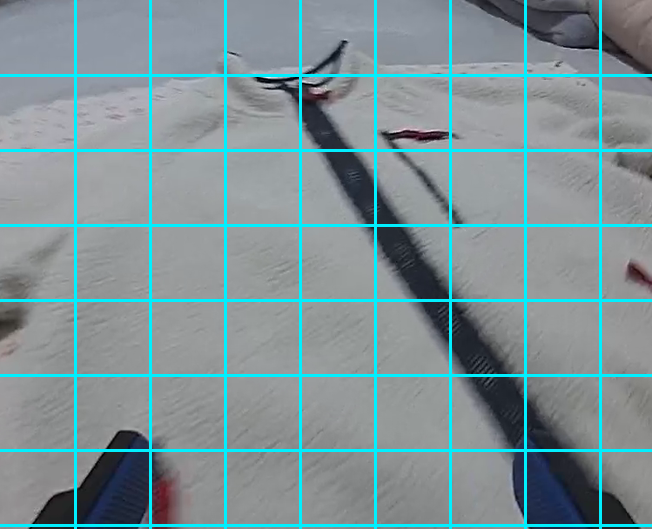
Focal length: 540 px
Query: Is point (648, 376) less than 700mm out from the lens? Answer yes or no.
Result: yes
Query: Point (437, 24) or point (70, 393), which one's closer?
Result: point (70, 393)
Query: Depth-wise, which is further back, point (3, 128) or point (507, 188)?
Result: point (3, 128)
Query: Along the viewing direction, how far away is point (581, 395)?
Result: 283mm
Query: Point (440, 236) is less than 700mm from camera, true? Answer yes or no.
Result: yes
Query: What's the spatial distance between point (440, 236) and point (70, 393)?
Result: 274mm
